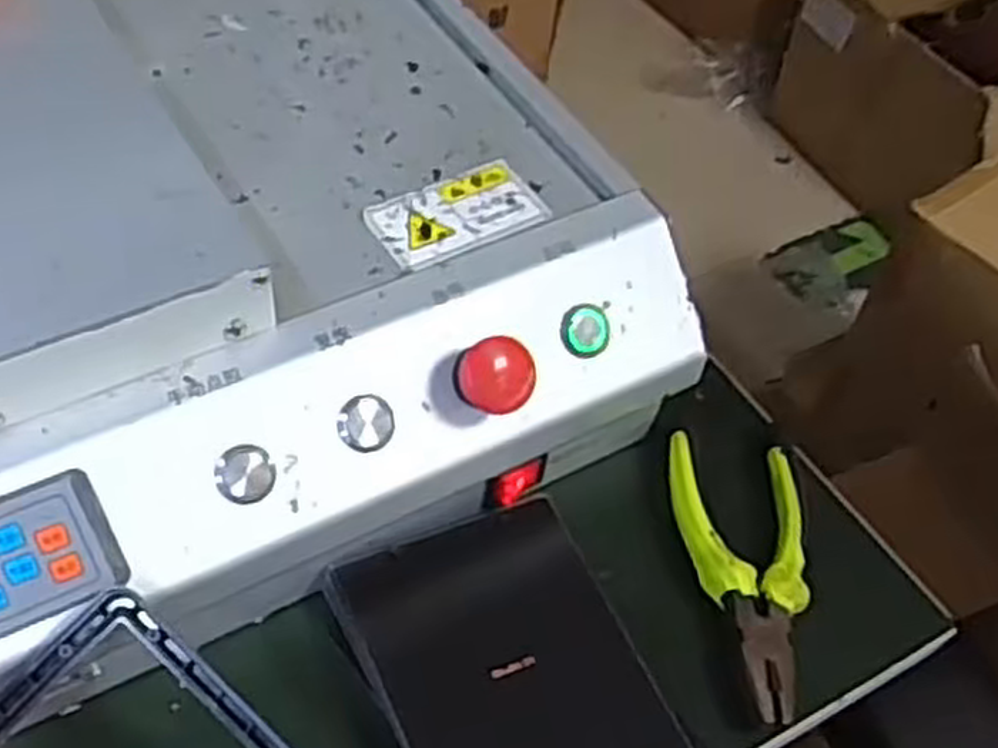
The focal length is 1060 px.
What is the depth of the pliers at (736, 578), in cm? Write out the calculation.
Edges: (678, 429), (782, 729)
True size parallel to the image plane ~ 14.0 cm
Size in pixels = sqrt((782 - 678)**2 + (729 - 429)**2) = 318 px
Depth = focal length * true size / size in pixels = 1060 * 14.0 / 318 = 46.7 cm
